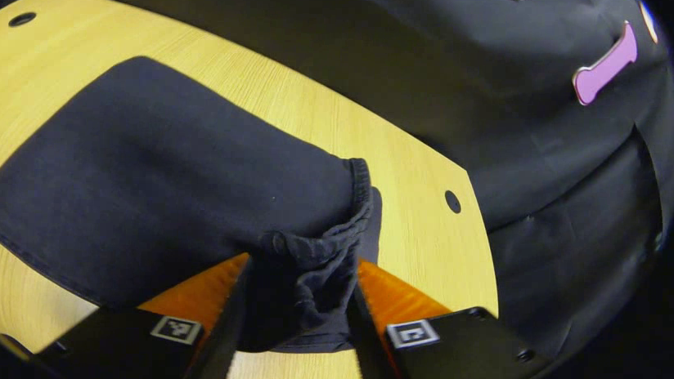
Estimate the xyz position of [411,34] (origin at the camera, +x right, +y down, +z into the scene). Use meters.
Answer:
(0.116, -0.246, 0.304)

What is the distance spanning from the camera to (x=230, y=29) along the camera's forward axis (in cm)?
29.1

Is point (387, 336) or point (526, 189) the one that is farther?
point (526, 189)

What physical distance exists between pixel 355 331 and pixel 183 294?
77 millimetres

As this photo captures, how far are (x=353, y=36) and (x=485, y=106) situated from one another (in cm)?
29.4

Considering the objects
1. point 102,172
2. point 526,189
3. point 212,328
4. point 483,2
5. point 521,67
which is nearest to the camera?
point 212,328

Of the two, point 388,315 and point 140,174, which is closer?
point 388,315

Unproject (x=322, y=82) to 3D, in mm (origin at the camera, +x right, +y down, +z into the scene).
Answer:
(-20, -197, 390)

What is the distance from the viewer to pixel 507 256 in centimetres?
85.4

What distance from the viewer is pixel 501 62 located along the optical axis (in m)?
0.33

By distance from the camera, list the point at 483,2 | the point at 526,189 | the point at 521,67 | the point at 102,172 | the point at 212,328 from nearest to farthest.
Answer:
the point at 212,328 < the point at 102,172 < the point at 483,2 < the point at 521,67 < the point at 526,189

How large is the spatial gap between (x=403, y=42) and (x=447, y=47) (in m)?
0.07

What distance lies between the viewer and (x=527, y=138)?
49.6 cm

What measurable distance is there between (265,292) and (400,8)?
0.39m

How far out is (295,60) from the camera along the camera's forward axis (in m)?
0.35

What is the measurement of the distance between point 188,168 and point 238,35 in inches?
10.86

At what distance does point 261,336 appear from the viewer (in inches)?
5.21

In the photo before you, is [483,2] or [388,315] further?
[483,2]

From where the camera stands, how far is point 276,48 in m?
0.33

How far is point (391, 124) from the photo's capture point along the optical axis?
48.5 cm

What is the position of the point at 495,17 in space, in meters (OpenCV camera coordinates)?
(0.253, -0.275, 0.257)

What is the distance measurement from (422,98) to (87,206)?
479 mm

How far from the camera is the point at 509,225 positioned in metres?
0.89
